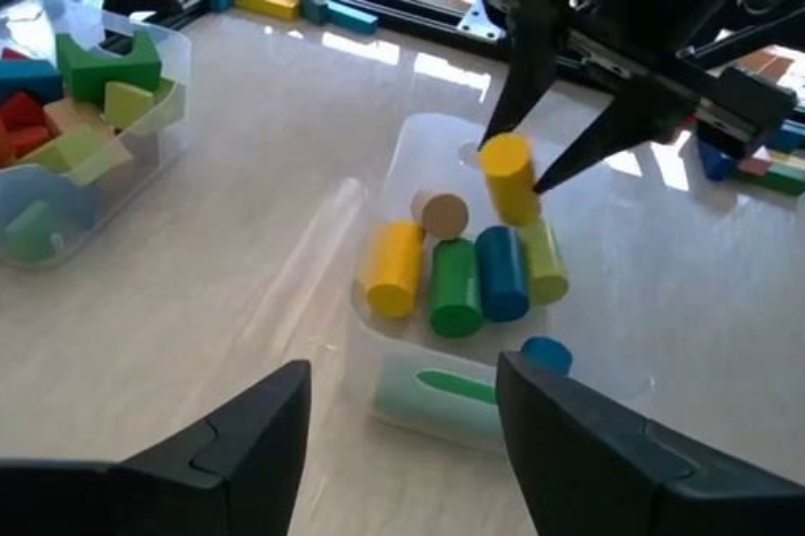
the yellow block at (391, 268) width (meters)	0.04
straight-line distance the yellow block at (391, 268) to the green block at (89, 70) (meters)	0.24
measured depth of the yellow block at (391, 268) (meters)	0.31
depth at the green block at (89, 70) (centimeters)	33
